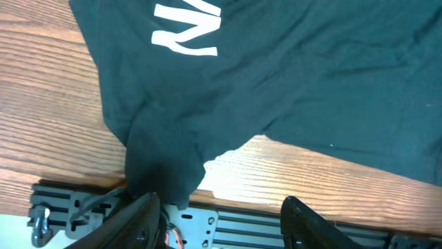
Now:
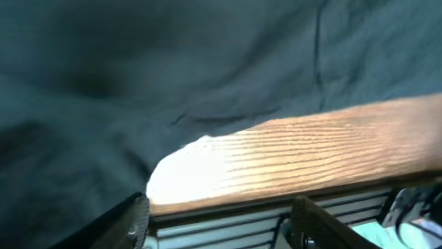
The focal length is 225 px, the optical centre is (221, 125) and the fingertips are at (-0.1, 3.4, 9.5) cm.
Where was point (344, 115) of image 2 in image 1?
[343, 165]
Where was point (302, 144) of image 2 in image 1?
[313, 180]
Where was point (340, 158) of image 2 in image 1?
[342, 198]
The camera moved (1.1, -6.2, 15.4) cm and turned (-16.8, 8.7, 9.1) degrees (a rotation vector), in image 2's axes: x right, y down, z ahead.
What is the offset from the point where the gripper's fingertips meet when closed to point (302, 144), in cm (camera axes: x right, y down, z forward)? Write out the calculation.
In image 1: (313, 180)
Lens distortion: small
With the camera's turn undone = (313, 180) rotated by (16.8, -8.7, -9.1) degrees = (276, 101)
Shift in y = 101 - 144 = -43 px
Pixels from centre = 101 - 125 = -24 px
Depth = (focal length * move down - pixels from centre * move ahead) / shift = (225 * (-6.2) - (-24) * 15.4) / (-43) = (-1395 - (-369.6)) / (-43) = -1025.4 / (-43) = 23.8 cm
Right of the camera = (x - centre x) * depth / focal length = (302 - 221) * 23.8 / 225 = 8.6 cm
Down from the camera = (y - centre y) * depth / focal length = (144 - 125) * 23.8 / 225 = 2.0 cm
From the fingertips = (right, down, depth) - fingertips = (8.6, 2.0, 23.8) - (-0.1, 3.4, 9.5) = (8.7, -1.4, 14.3) cm
Is that point where the fingertips would close? no
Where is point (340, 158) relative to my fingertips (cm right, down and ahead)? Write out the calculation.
In image 1: (342, 198)
Lens distortion: small
With the camera's turn undone = (342, 198) rotated by (16.8, -8.7, -9.1) degrees = (301, 112)
Shift in y = 112 - 158 = -46 px
Pixels from centre = 112 - 125 = -13 px
Depth = (focal length * move down - pixels from centre * move ahead) / shift = (225 * (-6.2) - (-13) * 15.4) / (-46) = (-1395 - (-200.2)) / (-46) = -1194.8 / (-46) = 26.0 cm
Right of the camera = (x - centre x) * depth / focal length = (340 - 221) * 26.0 / 225 = 13.8 cm
Down from the camera = (y - centre y) * depth / focal length = (158 - 125) * 26.0 / 225 = 3.8 cm
From the fingertips = (right, down, depth) - fingertips = (13.8, 3.8, 26.0) - (-0.1, 3.4, 9.5) = (13.9, 0.4, 16.5) cm
Is that point where the fingertips would close? no
